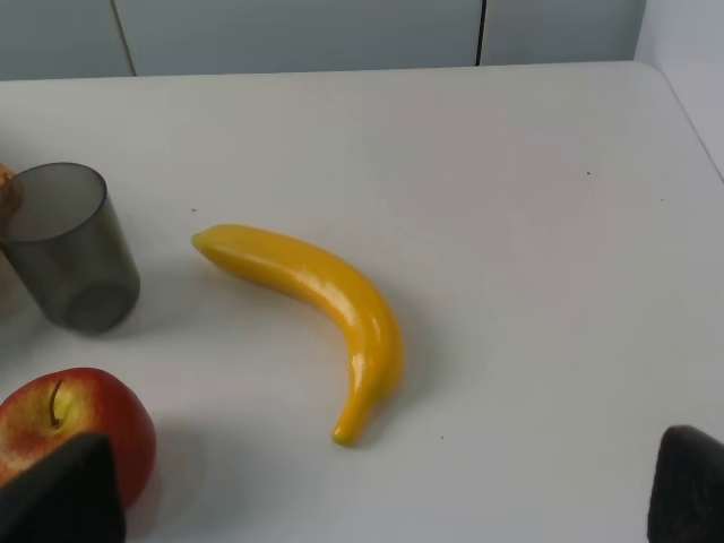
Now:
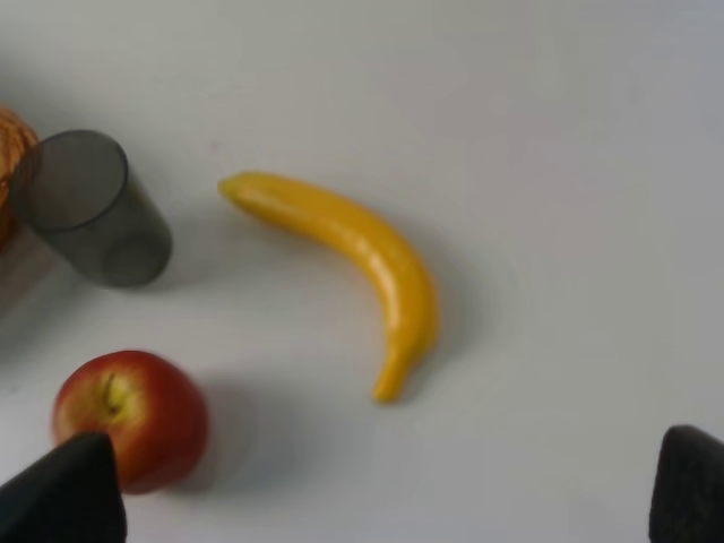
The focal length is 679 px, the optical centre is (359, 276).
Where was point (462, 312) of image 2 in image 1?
[428, 362]
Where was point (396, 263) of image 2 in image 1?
[362, 304]
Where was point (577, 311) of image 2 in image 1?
[543, 363]
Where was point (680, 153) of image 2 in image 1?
[635, 230]
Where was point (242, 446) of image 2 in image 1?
[190, 488]
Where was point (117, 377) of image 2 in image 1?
[64, 387]
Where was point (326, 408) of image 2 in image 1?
[283, 451]
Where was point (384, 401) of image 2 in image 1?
[343, 442]
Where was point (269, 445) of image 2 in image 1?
[220, 487]
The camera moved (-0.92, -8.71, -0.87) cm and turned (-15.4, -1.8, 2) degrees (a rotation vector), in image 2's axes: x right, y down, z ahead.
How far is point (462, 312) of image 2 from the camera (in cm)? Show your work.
Same point in image 1: (428, 362)
Lens distortion: small
Without the rotation = (428, 362) rotated by (15.4, 1.8, -2) degrees = (450, 176)
Parallax in y = 176 - 312 = -136 px
Pixels from centre = 176 - 276 = -100 px
Depth = (focal length * move down - pixels from centre * move ahead) / parallax = (679 * (-8.71) - (-100) * (-0.87)) / (-136) = (-5914.09 - 87) / (-136) = -6001.09 / (-136) = 44.1 cm
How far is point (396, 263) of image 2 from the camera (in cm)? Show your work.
Same point in image 1: (362, 304)
Lens distortion: small
Without the rotation = (362, 304) rotated by (15.4, 1.8, -2) degrees = (382, 118)
Parallax in y = 118 - 263 = -145 px
Pixels from centre = 118 - 276 = -158 px
Depth = (focal length * move down - pixels from centre * move ahead) / parallax = (679 * (-8.71) - (-158) * (-0.87)) / (-145) = (-5914.09 - 137.46) / (-145) = -6051.55 / (-145) = 41.7 cm
